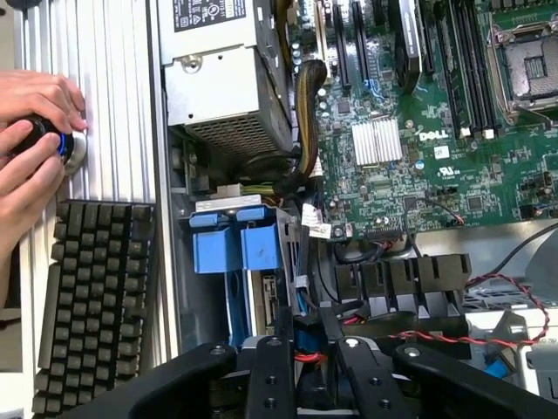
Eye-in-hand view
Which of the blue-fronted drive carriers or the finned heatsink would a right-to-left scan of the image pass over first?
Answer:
the finned heatsink
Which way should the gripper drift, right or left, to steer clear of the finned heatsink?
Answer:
left
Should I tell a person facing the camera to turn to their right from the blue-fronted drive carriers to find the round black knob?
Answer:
yes
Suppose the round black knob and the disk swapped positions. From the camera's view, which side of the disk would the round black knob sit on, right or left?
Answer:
right
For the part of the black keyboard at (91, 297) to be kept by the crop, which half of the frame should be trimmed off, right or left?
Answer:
right
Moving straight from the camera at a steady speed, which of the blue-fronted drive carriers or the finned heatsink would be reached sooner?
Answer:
the blue-fronted drive carriers
